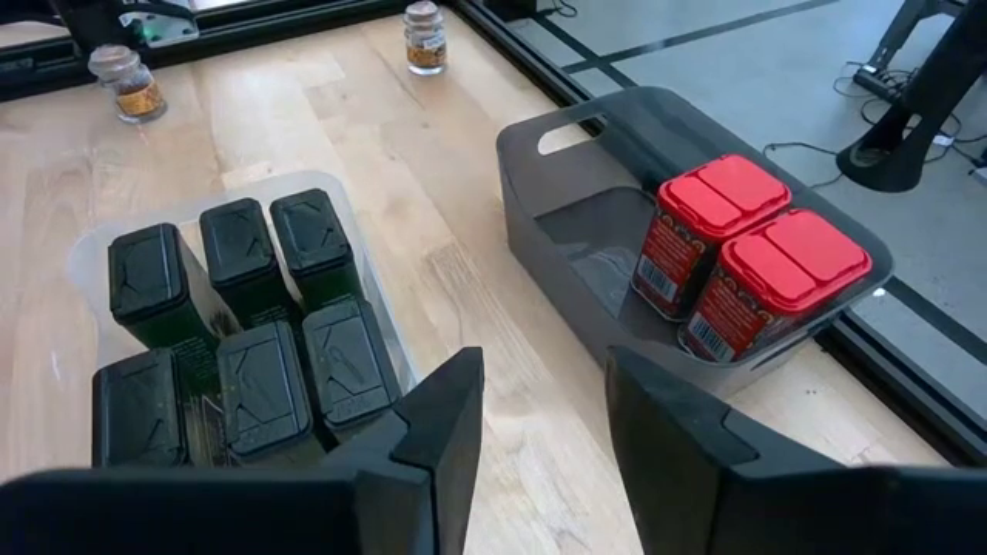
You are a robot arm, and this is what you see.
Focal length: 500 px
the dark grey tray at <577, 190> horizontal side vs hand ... Right
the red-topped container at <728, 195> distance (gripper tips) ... 21 cm
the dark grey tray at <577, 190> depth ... 39 cm
